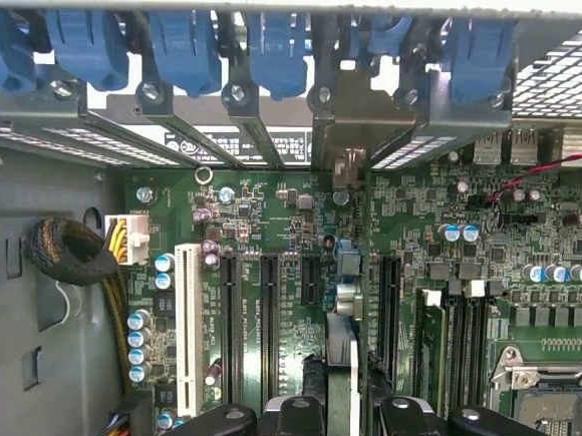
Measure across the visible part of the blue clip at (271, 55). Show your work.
Physical size ≈ 1.1 cm
Edge pixels: (248, 56), (303, 55)
Size in pixels = √((303 - 248)² + (56 - 55)²) = 55 px
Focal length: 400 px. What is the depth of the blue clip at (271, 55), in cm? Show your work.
Distance from the camera = focal length · physical size / size in pixels = 400 · 1.1 / 55 = 8.0 cm
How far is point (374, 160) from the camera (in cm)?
16.9
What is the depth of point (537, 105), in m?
0.151
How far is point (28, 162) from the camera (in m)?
0.141
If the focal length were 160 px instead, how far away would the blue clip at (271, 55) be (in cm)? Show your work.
Distance from the camera = focal length · physical size / size in pixels = 160 · 1.1 / 55 = 3.2 cm
